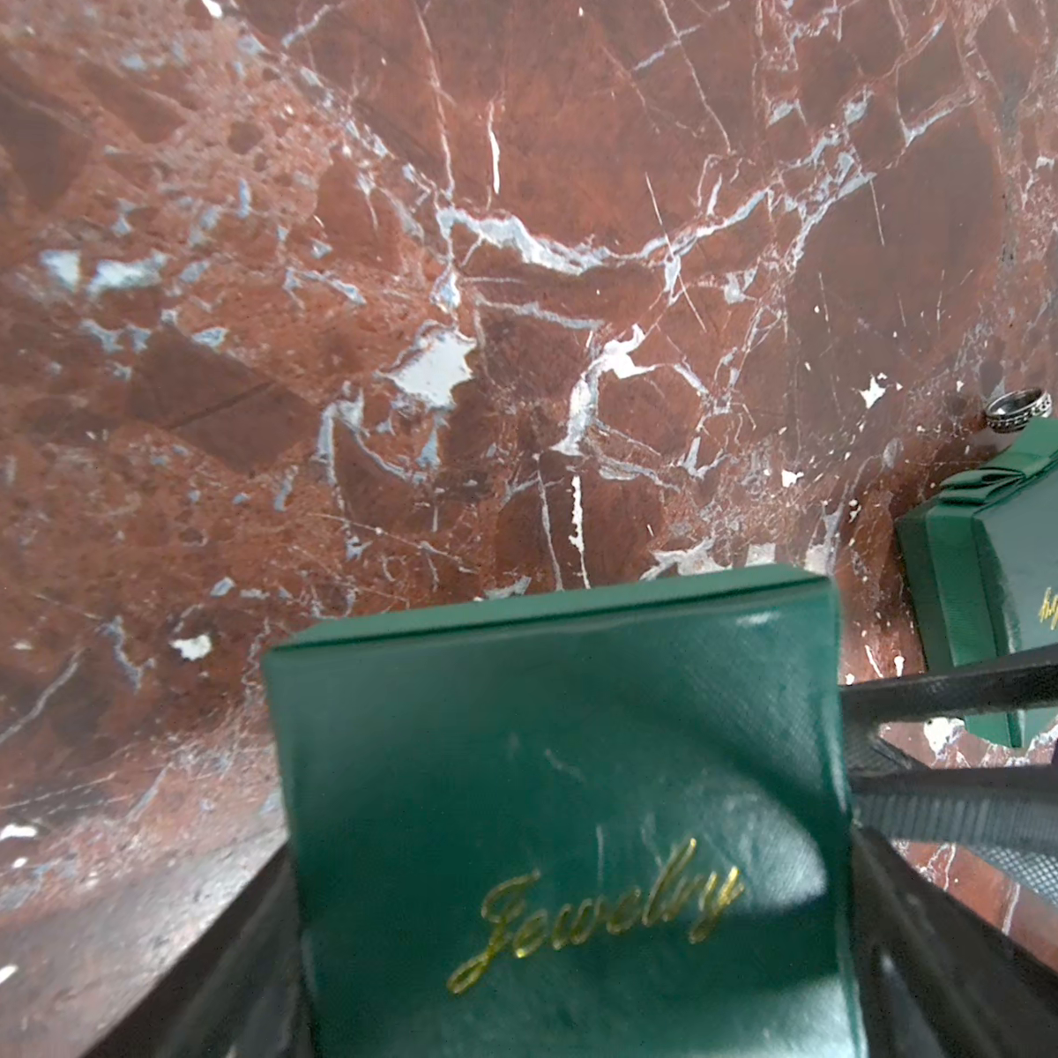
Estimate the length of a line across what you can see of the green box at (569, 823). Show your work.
Actual size ~ 8.1 cm
Endpoints: (291, 840), (848, 808)
Size in the image = sqrt((848 - 291)**2 + (840 - 808)**2) = 558 px
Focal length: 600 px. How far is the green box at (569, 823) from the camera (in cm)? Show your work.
Depth = focal length * actual size / size in the image = 600 * 8.1 / 558 = 8.7 cm
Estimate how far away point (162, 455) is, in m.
0.122
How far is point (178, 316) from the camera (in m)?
0.123
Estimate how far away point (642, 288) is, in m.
0.173
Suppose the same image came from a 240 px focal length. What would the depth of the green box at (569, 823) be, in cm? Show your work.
Depth = focal length * actual size / size in the image = 240 * 8.1 / 558 = 3.5 cm
